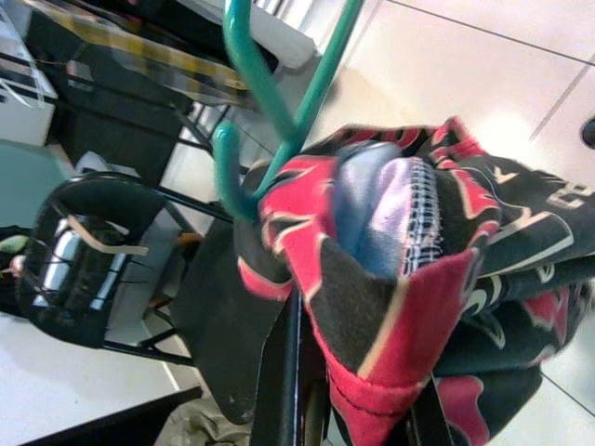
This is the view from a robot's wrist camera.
the spot at (136, 230) depth (from camera) (metres) = 0.783
nearer item, the spot at (214, 230) vs the spot at (72, 217) = spot at (72, 217)
the spot at (307, 373) camera distance (metres) = 0.068
straight-line distance the spot at (307, 373) to the spot at (471, 356) (metres) = 0.062
